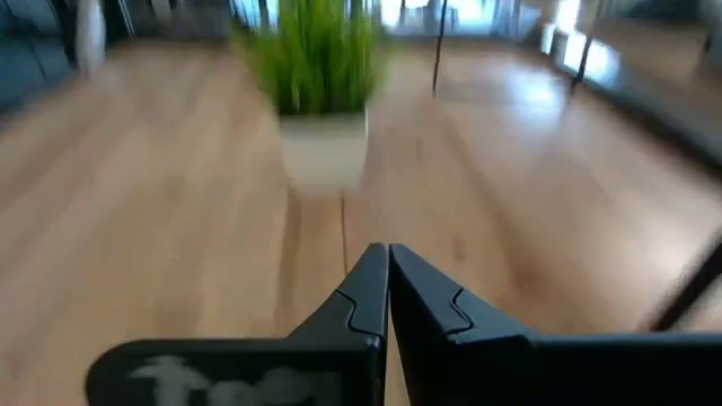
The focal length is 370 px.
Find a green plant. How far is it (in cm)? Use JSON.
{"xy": [311, 54], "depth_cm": 23.2}
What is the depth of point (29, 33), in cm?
63.9
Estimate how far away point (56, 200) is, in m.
0.304
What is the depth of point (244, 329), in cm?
21.2
